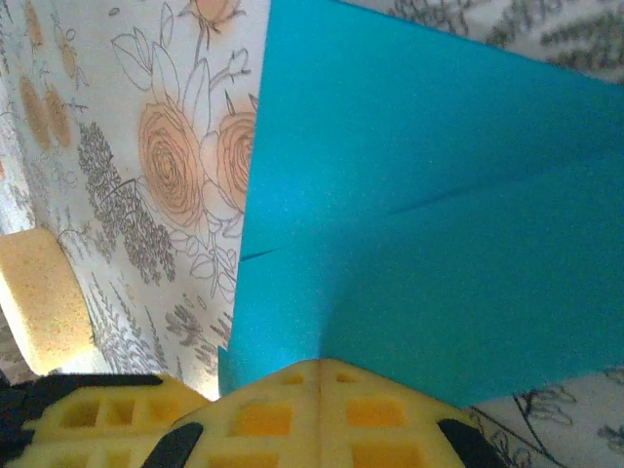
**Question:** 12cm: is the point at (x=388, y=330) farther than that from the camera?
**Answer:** no

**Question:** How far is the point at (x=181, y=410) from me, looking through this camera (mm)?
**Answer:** 130mm

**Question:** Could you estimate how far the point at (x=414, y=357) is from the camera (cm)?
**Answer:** 7.1cm

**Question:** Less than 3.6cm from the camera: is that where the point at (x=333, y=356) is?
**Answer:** no

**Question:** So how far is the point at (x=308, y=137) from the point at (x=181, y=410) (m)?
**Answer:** 0.107m

